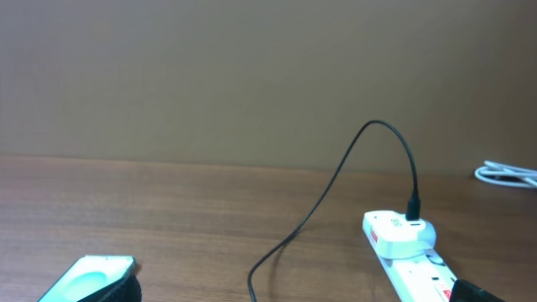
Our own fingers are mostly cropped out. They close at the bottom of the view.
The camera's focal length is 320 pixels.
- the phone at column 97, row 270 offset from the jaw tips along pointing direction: 0.206 meters.
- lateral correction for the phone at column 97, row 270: Left.
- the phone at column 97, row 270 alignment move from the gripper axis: 0.222 meters to the left; 0.171 meters down.
